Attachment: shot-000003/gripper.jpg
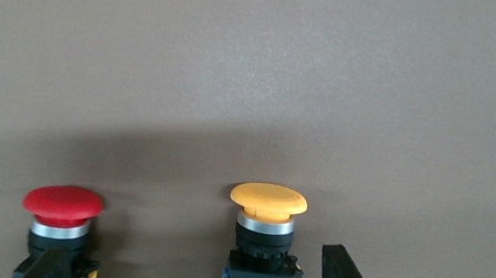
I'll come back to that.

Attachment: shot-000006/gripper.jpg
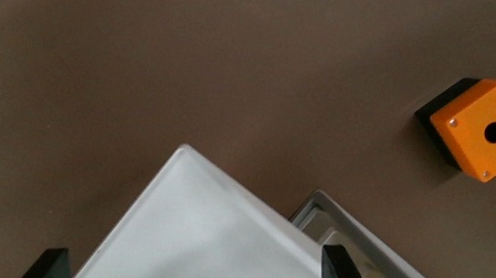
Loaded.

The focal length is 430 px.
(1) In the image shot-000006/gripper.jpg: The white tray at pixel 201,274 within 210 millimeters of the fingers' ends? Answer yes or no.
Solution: Yes
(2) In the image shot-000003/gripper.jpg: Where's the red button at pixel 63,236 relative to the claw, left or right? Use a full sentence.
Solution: To grasp the red button at pixel 63,236, the jaws have to slide left.
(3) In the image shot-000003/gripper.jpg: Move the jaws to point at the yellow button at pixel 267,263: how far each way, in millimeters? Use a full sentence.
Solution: You point straight at the yellow button at pixel 267,263 after moving 33 millimeters right and 30 millimeters down.
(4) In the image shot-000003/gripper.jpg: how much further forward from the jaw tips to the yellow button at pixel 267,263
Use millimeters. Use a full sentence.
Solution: Ignoring sideways offset, the yellow button at pixel 267,263 is ahead of the fingertips along the tool axis by 49 millimeters.
